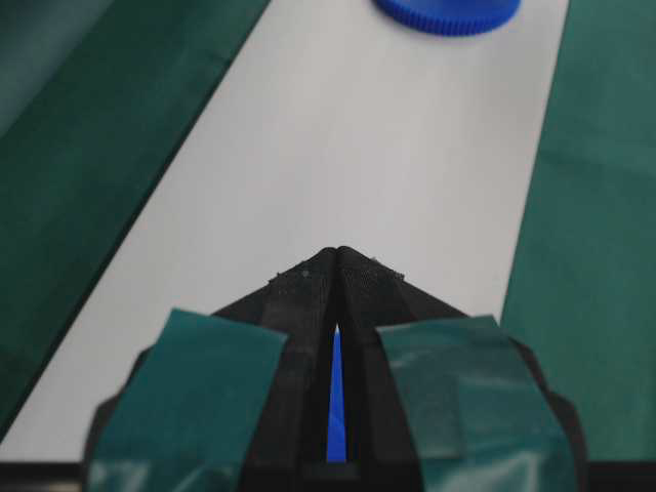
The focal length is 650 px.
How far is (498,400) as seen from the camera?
0.254 feet

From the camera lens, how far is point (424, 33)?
1.597 feet

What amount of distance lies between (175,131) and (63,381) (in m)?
0.18

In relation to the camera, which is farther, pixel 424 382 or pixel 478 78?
pixel 478 78

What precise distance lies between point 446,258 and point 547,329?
67 millimetres

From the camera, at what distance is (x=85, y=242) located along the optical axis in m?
0.37

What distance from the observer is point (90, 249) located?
0.37 m

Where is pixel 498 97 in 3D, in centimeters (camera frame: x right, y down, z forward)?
(12.6, -9.9, 45.0)

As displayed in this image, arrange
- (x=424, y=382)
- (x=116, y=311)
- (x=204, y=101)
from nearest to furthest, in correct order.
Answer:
(x=424, y=382) < (x=116, y=311) < (x=204, y=101)

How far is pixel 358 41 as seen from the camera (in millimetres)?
479

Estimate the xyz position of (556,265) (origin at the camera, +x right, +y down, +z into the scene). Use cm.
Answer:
(13.8, 1.4, 37.6)

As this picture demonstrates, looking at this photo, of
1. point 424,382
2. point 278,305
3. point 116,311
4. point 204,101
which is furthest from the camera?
point 204,101

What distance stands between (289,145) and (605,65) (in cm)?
24.7

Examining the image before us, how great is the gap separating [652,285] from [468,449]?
347 mm

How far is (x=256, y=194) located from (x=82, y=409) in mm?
156

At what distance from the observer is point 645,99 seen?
0.46m

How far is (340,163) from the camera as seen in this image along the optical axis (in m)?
0.41

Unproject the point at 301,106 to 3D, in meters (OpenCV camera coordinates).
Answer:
(-0.010, -0.091, 0.438)

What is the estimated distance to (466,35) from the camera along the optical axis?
0.48 m

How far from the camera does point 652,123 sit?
0.45 meters

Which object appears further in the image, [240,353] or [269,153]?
[269,153]

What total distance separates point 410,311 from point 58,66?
0.42 meters

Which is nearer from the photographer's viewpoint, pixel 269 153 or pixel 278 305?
pixel 278 305
